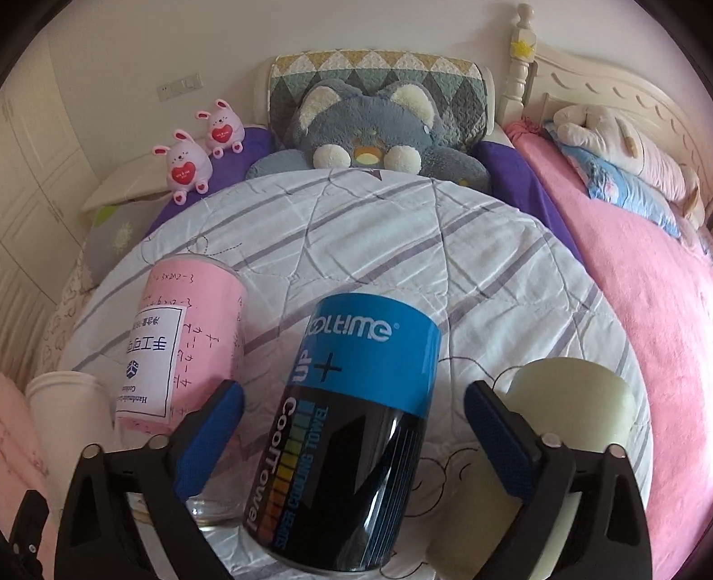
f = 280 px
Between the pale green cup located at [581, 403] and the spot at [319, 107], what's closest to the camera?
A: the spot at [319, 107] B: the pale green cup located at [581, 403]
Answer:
B
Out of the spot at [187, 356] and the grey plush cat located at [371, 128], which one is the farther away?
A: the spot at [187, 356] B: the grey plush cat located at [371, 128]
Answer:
B
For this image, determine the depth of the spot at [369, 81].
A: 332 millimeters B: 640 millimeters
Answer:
B
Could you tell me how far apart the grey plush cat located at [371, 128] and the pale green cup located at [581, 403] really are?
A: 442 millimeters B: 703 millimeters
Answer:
B
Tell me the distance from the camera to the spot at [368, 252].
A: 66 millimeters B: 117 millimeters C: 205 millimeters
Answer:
C
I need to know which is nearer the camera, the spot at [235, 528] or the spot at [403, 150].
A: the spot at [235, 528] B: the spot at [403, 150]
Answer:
A
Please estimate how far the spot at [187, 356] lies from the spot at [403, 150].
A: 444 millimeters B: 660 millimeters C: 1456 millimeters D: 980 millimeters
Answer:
B
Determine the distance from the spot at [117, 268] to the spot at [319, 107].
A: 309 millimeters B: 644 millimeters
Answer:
B
